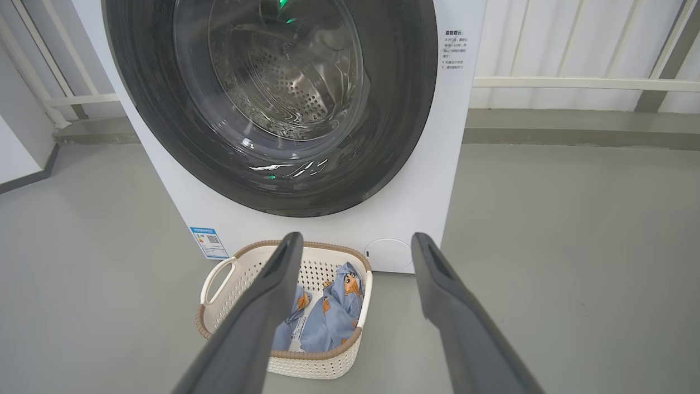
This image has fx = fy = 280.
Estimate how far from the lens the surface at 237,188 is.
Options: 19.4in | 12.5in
19.4in
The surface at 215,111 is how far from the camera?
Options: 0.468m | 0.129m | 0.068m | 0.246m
0.468m
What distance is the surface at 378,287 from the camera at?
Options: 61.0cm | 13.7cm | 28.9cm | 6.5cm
61.0cm
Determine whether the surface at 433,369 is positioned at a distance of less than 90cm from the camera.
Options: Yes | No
Yes
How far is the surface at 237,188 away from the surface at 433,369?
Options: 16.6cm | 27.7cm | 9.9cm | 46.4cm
46.4cm
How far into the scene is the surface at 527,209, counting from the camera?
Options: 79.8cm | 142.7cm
79.8cm
